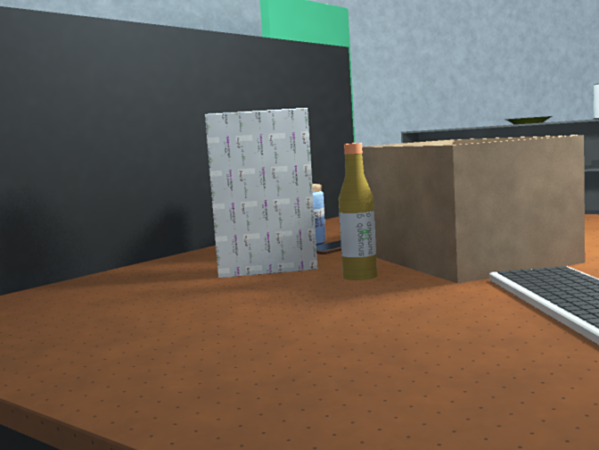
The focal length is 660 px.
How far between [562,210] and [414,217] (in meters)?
0.249

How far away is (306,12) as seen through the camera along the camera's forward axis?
2.822m

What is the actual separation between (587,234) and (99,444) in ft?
3.865

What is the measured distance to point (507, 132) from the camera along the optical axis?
2.830 metres

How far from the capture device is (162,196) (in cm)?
153.8

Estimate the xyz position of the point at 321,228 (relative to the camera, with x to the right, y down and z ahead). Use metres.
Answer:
(0.050, 0.007, 1.516)

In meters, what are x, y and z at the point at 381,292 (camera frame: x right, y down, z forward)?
(0.129, 0.105, 1.035)

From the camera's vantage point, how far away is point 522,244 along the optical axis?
1.099 m

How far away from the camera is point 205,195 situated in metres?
1.645

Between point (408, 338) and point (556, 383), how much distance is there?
201 millimetres

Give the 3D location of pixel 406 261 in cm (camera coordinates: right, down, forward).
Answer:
(19.6, 6.6, 120.8)

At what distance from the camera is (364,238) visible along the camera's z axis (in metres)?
1.121

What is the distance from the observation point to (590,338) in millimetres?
742

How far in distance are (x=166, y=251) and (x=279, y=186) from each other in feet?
1.482

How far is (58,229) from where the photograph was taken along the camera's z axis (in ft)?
4.365

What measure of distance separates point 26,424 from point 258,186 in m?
0.648

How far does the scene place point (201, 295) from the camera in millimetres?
1098

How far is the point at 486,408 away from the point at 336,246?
86.1 centimetres
